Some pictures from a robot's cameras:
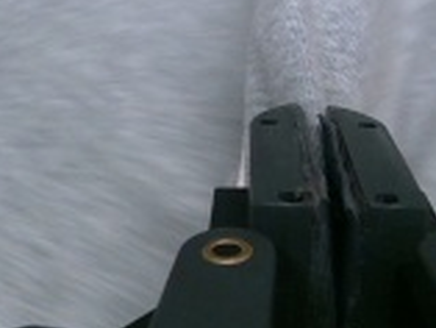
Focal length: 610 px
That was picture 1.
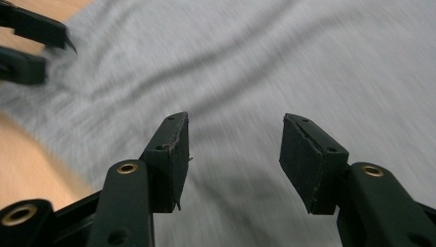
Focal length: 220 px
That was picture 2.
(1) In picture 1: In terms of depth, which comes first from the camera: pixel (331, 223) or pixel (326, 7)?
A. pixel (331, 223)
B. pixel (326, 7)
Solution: A.
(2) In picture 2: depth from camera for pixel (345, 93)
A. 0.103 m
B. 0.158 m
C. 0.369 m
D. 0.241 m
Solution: B.
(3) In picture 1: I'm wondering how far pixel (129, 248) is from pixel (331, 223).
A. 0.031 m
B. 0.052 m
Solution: B.
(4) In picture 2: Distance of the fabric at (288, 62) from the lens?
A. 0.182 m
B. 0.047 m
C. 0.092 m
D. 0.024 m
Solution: A.
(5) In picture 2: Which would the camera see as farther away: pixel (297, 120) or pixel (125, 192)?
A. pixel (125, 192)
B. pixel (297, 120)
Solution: B.
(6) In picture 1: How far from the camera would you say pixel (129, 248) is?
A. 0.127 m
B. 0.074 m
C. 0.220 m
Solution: A.
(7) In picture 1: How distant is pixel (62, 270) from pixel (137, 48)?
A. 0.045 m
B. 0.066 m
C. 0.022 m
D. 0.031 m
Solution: B.
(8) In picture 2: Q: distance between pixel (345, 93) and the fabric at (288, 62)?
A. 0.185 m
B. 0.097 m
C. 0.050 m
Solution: C.
